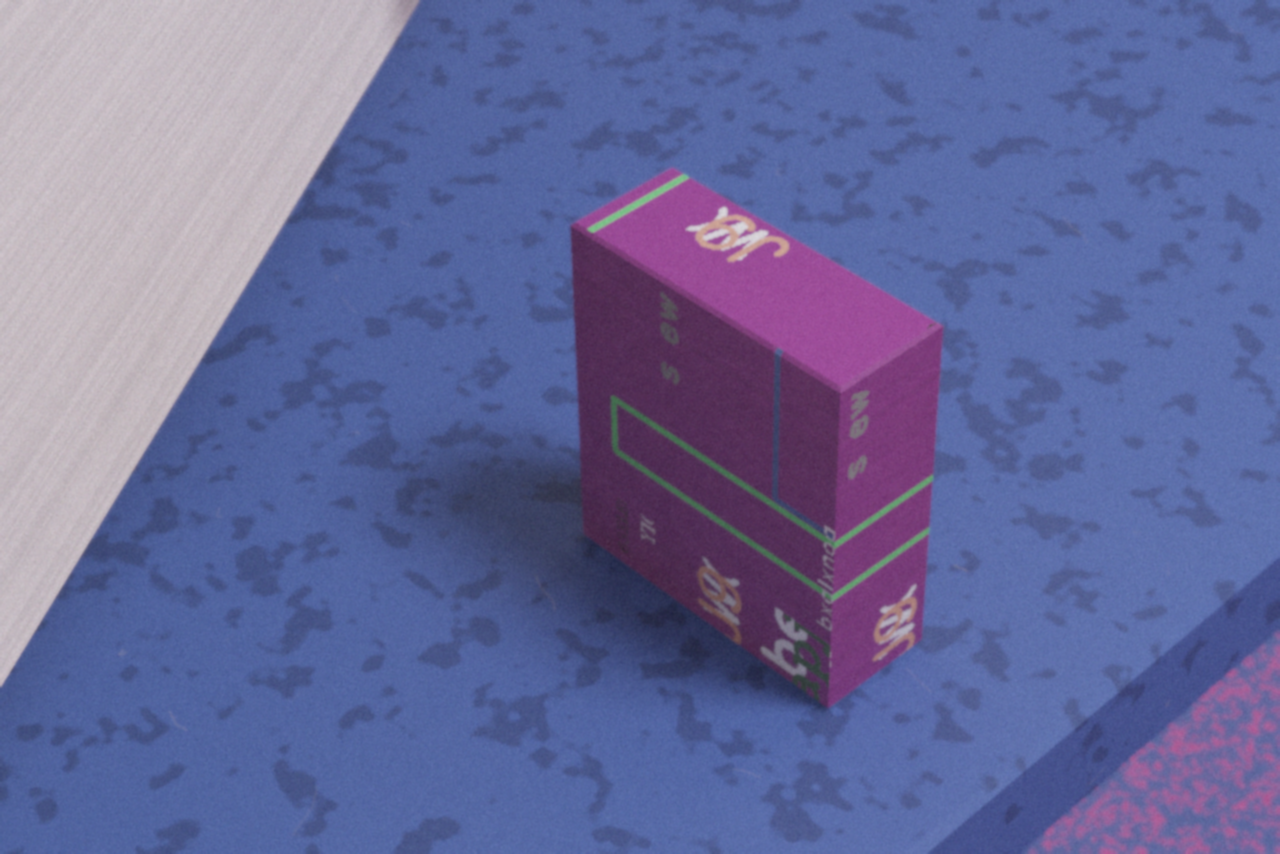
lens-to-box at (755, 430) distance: 50 centimeters
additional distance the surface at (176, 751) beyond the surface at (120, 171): 14 centimeters
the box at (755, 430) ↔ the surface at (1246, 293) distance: 18 centimeters
